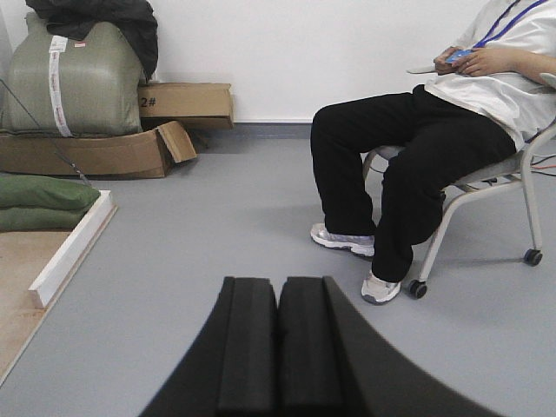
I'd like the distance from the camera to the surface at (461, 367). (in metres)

The surface at (461, 367) sits about 1.181 m away.

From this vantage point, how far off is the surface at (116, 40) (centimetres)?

Maybe 210.6 cm.

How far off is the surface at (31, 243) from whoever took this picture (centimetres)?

About 167.1 cm.

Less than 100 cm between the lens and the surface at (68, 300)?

No.

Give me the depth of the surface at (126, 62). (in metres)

The camera is 2.116 m from the surface at (126, 62).

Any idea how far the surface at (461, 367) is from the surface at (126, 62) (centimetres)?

190.9 cm or so.

